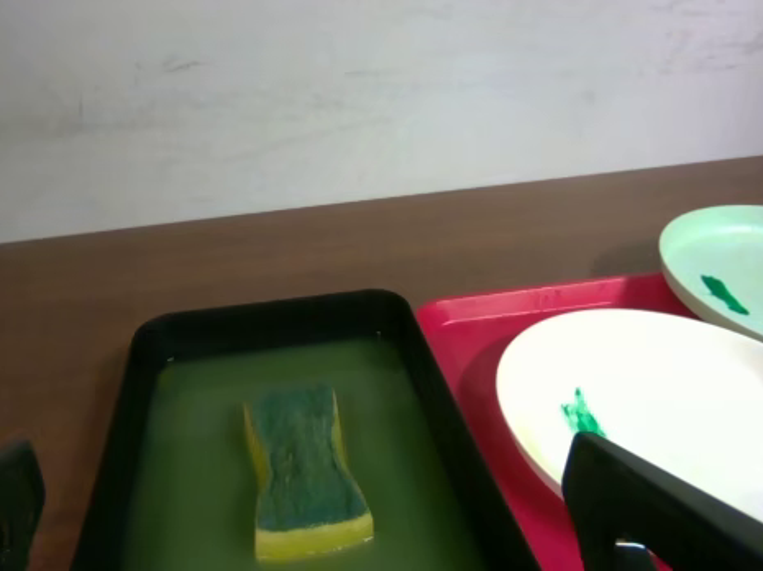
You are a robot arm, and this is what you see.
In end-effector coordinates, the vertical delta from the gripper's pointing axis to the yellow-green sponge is 13.5 centimeters down.
